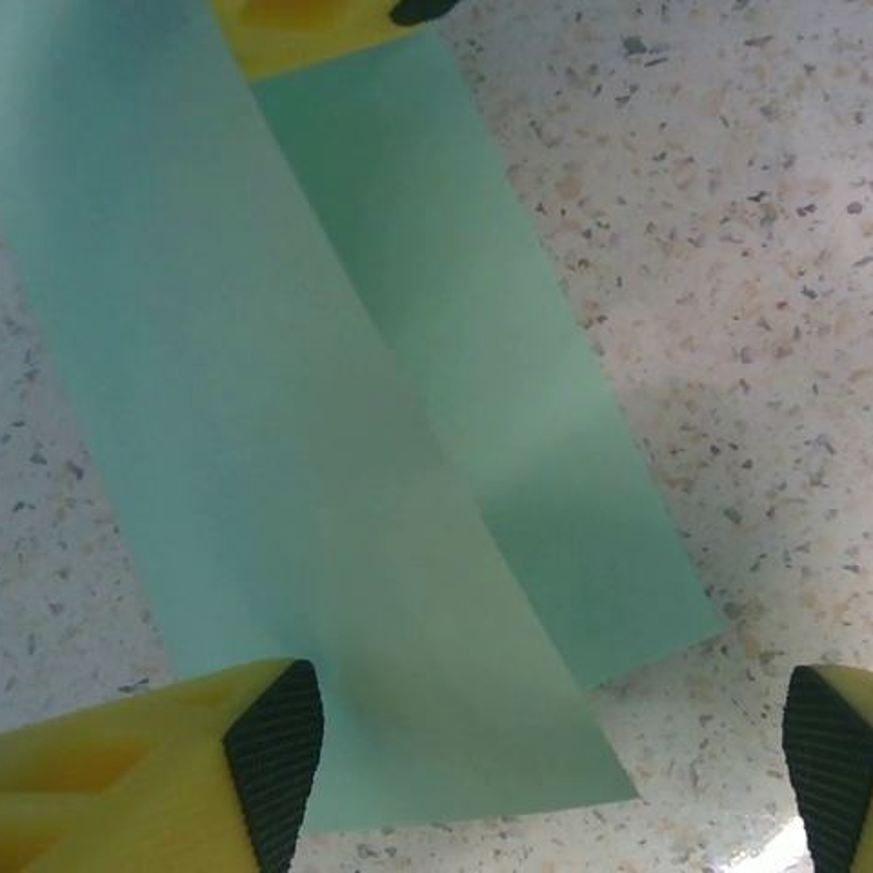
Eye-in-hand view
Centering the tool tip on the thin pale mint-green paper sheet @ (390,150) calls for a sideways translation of 0.030 m left.
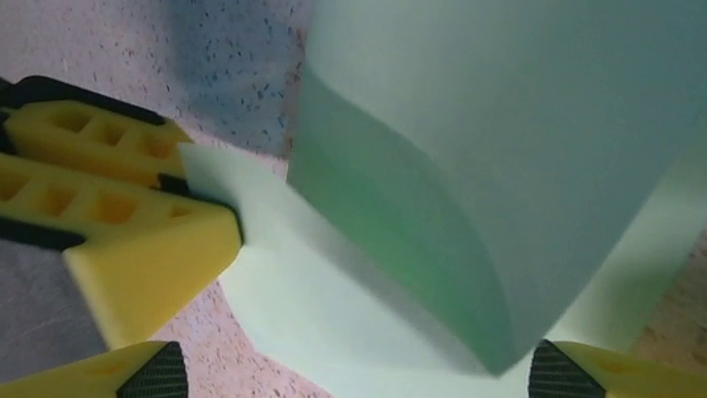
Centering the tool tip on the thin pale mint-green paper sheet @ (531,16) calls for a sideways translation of 0.030 m right.
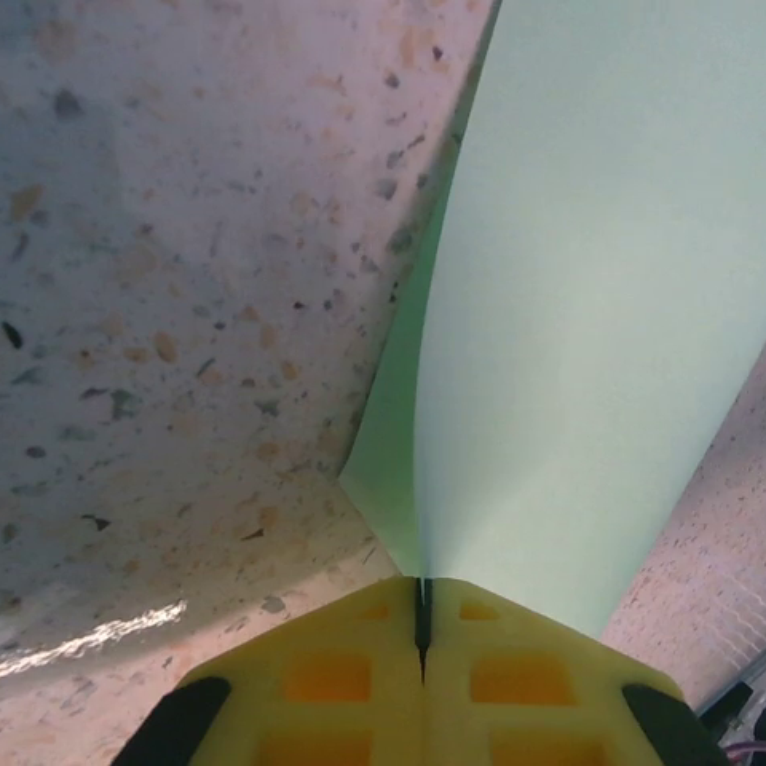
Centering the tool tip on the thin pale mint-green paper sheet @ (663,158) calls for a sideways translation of 0.038 m right.
